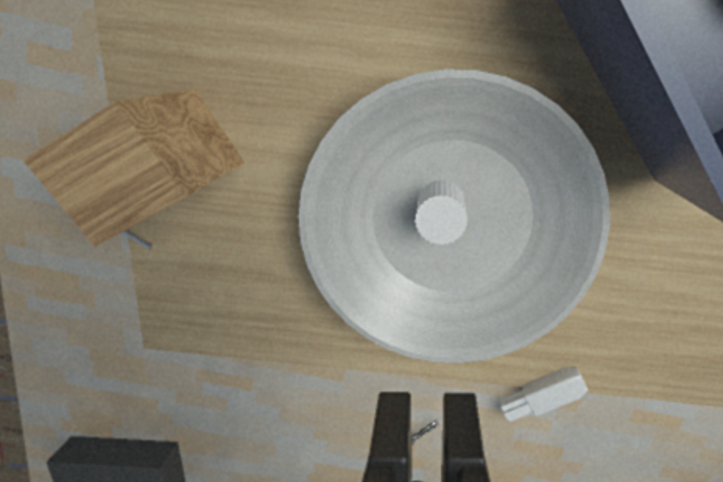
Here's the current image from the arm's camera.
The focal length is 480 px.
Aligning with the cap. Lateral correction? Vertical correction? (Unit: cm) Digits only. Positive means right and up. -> 0.6, 2.0
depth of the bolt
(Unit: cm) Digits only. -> 28.7
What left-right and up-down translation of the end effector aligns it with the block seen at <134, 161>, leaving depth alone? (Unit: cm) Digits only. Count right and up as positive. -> -10.6, 4.7
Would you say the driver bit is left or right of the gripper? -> left
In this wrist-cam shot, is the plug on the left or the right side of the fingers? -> right
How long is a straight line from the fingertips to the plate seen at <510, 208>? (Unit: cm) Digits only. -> 14.5
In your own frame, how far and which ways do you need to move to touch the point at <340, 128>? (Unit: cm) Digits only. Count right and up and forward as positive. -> -3.7, 5.5, 12.1
